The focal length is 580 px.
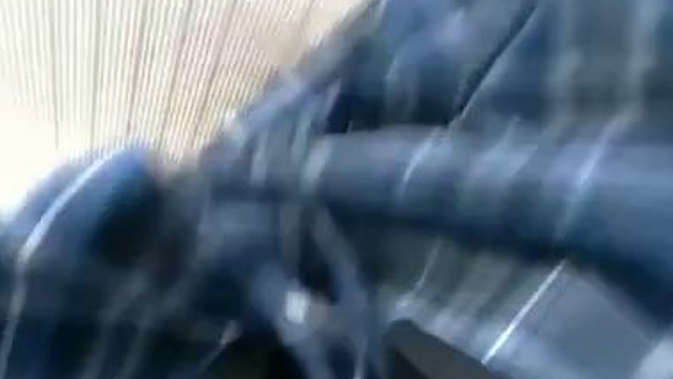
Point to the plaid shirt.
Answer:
[325, 374]

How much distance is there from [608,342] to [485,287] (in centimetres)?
2.4

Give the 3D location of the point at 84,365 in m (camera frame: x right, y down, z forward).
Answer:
(-0.046, 0.032, 0.098)

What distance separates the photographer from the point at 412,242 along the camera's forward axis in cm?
11.7

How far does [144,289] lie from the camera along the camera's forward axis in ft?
0.338

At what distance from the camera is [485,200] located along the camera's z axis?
4.45 inches

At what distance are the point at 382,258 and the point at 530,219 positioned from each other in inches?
1.13

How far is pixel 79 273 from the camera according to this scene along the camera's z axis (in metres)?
0.095

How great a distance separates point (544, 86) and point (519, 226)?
41 mm

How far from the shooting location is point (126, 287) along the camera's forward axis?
0.102 meters

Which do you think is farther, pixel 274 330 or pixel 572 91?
pixel 572 91

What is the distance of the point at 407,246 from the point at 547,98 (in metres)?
0.050

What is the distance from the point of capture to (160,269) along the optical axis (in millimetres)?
104

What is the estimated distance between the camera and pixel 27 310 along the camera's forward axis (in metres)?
0.091

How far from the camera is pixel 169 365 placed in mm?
102

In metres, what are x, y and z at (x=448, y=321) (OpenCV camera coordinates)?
(0.021, 0.025, 0.111)
